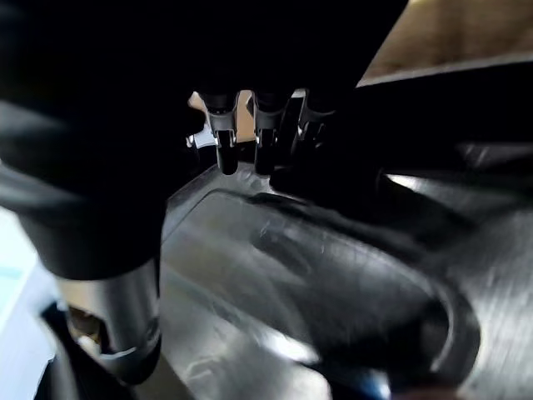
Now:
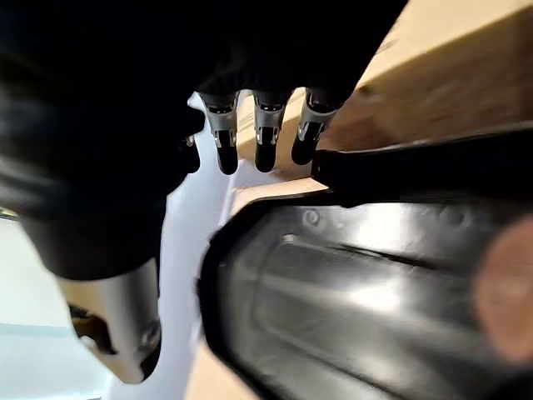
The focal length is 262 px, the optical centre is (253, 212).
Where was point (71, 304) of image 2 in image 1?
on the gripper
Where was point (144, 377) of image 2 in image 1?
on the gripper
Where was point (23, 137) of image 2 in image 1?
on the gripper
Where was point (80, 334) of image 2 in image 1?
on the gripper
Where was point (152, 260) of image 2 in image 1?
on the gripper
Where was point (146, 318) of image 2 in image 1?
on the gripper
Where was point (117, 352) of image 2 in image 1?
on the gripper
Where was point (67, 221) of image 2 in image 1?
on the gripper
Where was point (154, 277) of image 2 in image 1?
on the gripper
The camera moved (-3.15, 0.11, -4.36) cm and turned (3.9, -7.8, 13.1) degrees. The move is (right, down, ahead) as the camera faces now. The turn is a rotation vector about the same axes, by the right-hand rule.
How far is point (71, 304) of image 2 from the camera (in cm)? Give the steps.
In image 1: it moves with the camera, so can't triangulate
Depth by eye ~ 6.8 cm
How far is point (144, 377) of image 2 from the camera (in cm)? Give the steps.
In image 1: it moves with the camera, so can't triangulate
Depth by eye ~ 9.0 cm
